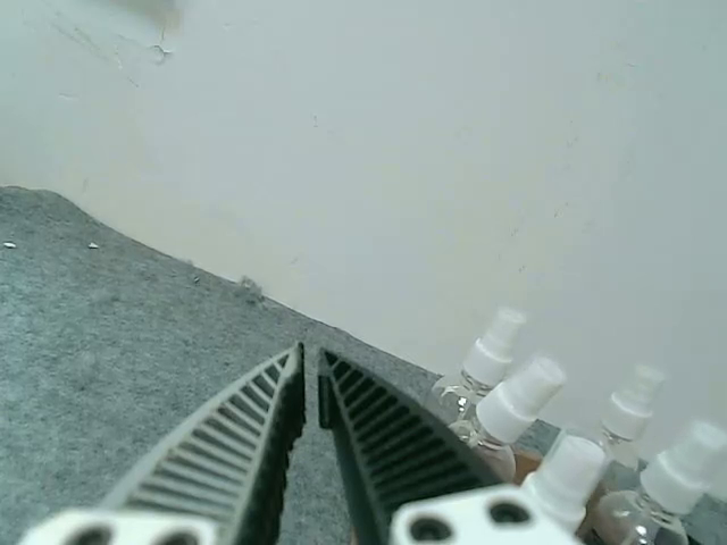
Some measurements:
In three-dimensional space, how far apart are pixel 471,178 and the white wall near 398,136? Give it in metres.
Approx. 0.073 metres

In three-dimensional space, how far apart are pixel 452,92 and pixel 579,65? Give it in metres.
Approx. 0.096 metres

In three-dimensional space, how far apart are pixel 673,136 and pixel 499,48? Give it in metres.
Approx. 0.150 metres

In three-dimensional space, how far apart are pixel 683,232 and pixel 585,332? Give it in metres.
Approx. 0.115 metres

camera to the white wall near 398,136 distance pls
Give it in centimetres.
Approx. 44.2 centimetres

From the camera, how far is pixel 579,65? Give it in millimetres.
Approx. 391 millimetres

